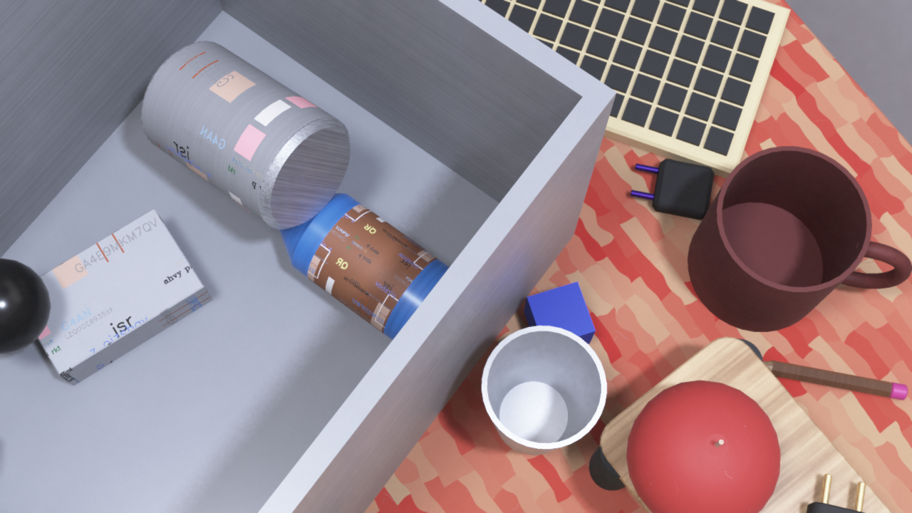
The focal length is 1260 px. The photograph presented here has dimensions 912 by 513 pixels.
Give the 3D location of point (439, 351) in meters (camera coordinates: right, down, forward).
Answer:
(-0.008, 0.048, 0.634)

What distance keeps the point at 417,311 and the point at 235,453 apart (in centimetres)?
24.9

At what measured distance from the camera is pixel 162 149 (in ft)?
2.490

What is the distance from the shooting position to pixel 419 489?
0.773 metres

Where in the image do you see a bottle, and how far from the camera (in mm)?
(364, 263), 754 mm

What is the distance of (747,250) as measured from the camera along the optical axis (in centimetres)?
81.6

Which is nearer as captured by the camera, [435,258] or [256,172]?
[256,172]

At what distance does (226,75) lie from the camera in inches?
28.85

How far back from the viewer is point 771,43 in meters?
0.850

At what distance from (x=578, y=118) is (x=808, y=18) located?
2.084 feet

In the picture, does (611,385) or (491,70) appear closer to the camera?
(491,70)

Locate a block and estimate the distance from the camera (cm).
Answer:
(561, 311), 77.3 cm

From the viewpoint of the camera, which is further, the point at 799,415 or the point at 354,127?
the point at 354,127

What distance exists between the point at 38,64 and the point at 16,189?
9.9cm

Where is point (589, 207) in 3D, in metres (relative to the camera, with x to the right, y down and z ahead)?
(0.088, -0.032, 0.829)

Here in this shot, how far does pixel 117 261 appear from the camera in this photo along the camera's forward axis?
2.556 ft

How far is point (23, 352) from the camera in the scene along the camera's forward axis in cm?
79.4

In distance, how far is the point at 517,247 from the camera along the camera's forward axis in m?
0.645

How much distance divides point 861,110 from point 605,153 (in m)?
0.178
